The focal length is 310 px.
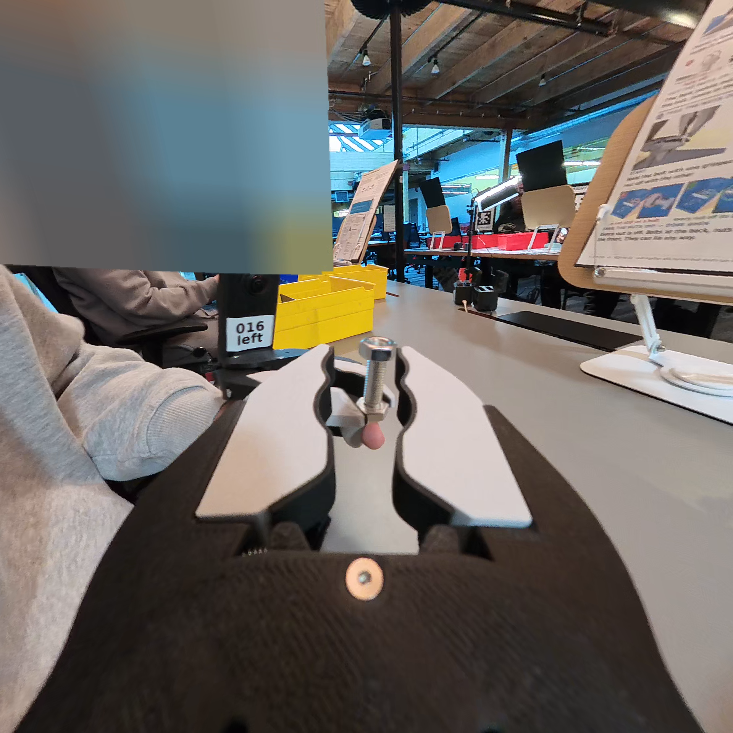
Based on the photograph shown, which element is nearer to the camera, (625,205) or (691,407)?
(691,407)

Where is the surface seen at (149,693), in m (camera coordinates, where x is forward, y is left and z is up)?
(0.039, 0.028, -0.041)

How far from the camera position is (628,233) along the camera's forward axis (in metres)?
0.362

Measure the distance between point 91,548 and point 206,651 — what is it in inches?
10.60

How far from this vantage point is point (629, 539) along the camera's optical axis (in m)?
0.213

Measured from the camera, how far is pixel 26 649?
162mm

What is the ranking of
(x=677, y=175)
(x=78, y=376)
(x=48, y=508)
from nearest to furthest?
1. (x=48, y=508)
2. (x=78, y=376)
3. (x=677, y=175)

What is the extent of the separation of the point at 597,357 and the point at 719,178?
9.46 inches

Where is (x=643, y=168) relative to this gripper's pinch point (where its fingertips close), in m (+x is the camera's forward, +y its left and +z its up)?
(0.217, -0.327, 0.227)

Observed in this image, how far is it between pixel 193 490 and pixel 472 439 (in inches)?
2.70

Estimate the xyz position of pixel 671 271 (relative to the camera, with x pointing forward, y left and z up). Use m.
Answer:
(0.322, -0.320, 0.100)

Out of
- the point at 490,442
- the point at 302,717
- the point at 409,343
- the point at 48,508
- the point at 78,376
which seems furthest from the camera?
the point at 409,343

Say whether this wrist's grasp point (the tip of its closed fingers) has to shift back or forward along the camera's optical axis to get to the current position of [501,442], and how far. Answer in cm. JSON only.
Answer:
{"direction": "back", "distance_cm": 6.3}

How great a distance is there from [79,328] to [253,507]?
402mm

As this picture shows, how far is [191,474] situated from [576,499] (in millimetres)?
88

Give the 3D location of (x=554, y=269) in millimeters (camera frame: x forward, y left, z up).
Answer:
(1901, -1162, 598)

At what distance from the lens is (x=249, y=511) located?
0.064 meters

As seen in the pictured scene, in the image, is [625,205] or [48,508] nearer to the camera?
[48,508]

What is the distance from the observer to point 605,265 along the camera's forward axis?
1.234ft

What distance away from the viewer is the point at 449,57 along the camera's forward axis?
4.945 m

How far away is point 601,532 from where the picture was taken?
0.062m

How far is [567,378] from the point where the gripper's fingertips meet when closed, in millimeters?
399

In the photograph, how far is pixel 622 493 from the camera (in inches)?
9.79

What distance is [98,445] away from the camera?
27.7 cm

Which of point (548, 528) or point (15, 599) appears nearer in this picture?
point (548, 528)

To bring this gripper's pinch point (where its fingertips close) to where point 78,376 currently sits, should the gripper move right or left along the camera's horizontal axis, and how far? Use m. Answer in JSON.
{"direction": "left", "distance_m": 0.283}

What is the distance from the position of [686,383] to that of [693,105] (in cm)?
31.1
